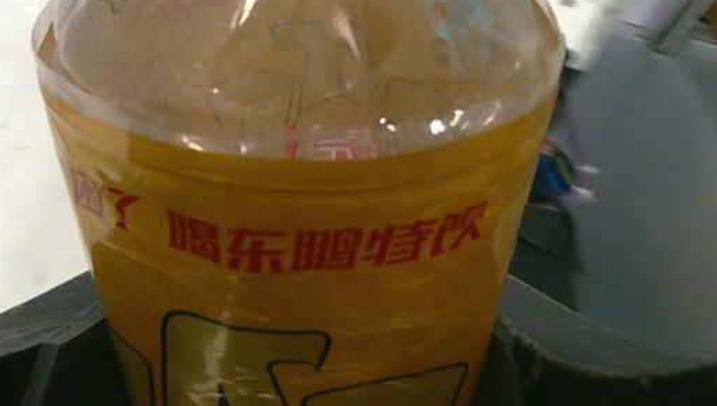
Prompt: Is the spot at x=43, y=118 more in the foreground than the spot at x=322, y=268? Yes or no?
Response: No

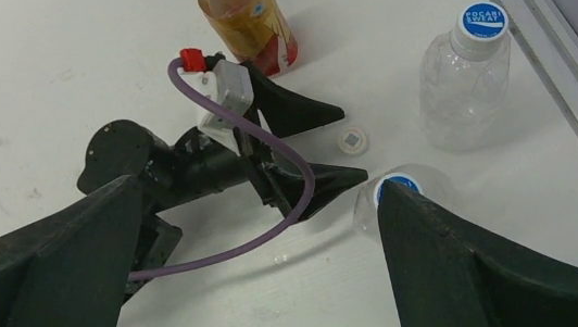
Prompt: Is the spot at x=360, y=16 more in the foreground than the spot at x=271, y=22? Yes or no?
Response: No

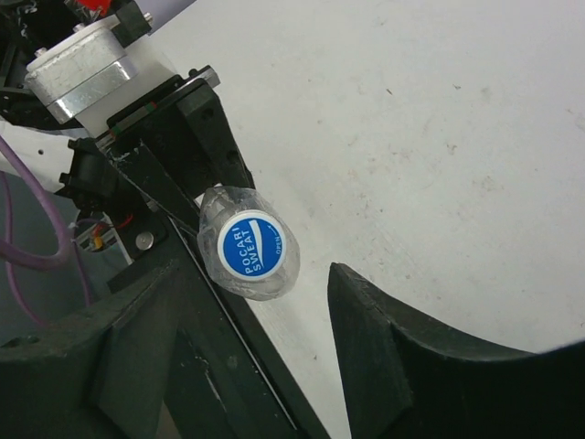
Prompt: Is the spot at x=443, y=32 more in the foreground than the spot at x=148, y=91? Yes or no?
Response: No

